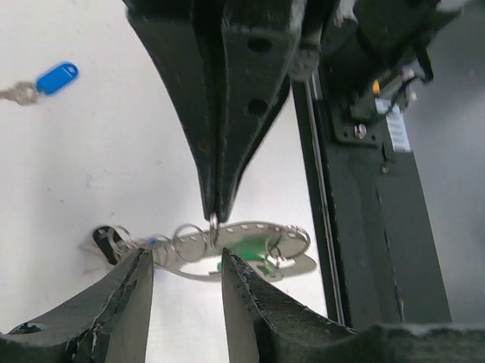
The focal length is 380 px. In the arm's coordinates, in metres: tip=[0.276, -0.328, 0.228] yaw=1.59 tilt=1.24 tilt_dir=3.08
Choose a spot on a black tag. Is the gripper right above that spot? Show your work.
Black tag: pixel (102, 231)
Spot straight below the gripper: (134, 309)
Offset right in the picture ≈ -0.034 m
Offset up in the picture ≈ 0.069 m
Picture right, in the arm's axes = (cos(yaw), sin(yaw)) = (cos(1.59), sin(1.59)) = (-0.019, 1.000)
Picture up, in the arm's axes = (-sin(yaw), cos(yaw)) = (-1.000, -0.019)
Move = offset right × picture right + offset up × picture up = -0.034 × (-0.019, 1.000) + 0.069 × (-1.000, -0.019) = (-0.068, -0.035) m
Goal = tip + move = (0.276, -0.328) + (-0.068, -0.035) = (0.208, -0.363) m
Length of the move = √((-0.068)² + (-0.035)²) = 0.076 m
Lined up (within 0.02 m)? 0.076 ≥ 0.02, so no
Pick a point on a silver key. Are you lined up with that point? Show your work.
Silver key: pixel (23, 94)
Spot straight below the gripper: (134, 309)
Offset right in the picture ≈ -0.122 m
Offset up in the picture ≈ 0.203 m
Picture right, in the arm's axes = (cos(yaw), sin(yaw)) = (cos(1.59), sin(1.59)) = (-0.019, 1.000)
Picture up, in the arm's axes = (-sin(yaw), cos(yaw)) = (-1.000, -0.019)
Move = offset right × picture right + offset up × picture up = -0.122 × (-0.019, 1.000) + 0.203 × (-1.000, -0.019) = (-0.201, -0.126) m
Goal = tip + move = (0.276, -0.328) + (-0.201, -0.126) = (0.075, -0.454) m
Length of the move = √((-0.201)² + (-0.126)²) = 0.237 m
Lined up (within 0.02 m)? 0.237 ≥ 0.02, so no
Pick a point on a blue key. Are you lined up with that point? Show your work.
Blue key: pixel (59, 77)
Spot straight below the gripper: (134, 309)
Offset right in the picture ≈ -0.091 m
Offset up in the picture ≈ 0.226 m
Picture right, in the arm's axes = (cos(yaw), sin(yaw)) = (cos(1.59), sin(1.59)) = (-0.019, 1.000)
Picture up, in the arm's axes = (-sin(yaw), cos(yaw)) = (-1.000, -0.019)
Move = offset right × picture right + offset up × picture up = -0.091 × (-0.019, 1.000) + 0.226 × (-1.000, -0.019) = (-0.224, -0.095) m
Goal = tip + move = (0.276, -0.328) + (-0.224, -0.095) = (0.052, -0.423) m
Length of the move = √((-0.224)² + (-0.095)²) = 0.243 m
Lined up (within 0.02 m)? 0.243 ≥ 0.02, so no
